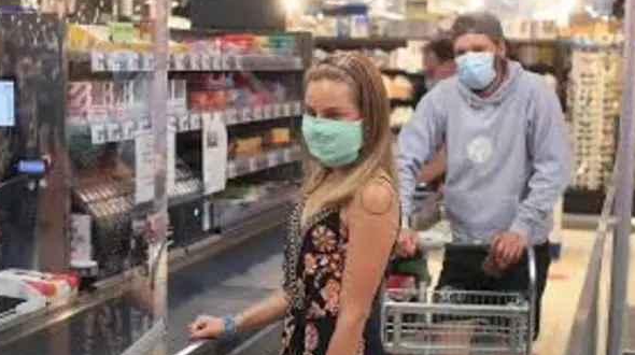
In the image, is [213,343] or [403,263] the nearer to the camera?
[213,343]

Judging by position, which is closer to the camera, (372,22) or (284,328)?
(284,328)

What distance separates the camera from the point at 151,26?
13.3 ft

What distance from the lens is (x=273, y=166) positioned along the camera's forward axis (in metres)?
5.77

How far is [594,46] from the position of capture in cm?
1136

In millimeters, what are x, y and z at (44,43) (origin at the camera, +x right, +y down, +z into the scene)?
(-809, -397, 3237)

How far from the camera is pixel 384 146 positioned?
2.56 m

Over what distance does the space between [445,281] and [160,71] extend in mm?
1294

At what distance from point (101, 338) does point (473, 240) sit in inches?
53.2

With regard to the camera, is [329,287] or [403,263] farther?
[403,263]

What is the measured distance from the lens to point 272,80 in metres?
5.94

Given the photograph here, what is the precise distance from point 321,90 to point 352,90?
0.24 ft

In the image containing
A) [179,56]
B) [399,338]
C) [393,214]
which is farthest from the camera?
[179,56]

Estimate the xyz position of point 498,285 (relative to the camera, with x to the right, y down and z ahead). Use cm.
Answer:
(60, 36, 363)

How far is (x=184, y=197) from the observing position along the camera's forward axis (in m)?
4.49

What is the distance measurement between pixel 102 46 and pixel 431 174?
171 centimetres

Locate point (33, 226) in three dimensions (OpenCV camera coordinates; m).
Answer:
(-0.87, 0.15, 3.33)

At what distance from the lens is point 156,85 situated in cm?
311

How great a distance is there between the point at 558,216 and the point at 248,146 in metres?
4.20

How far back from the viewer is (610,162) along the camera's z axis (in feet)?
37.9

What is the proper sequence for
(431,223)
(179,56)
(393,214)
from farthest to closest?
(431,223) > (179,56) > (393,214)

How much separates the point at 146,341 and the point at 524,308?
1.13m

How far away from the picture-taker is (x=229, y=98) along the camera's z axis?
5.11 m
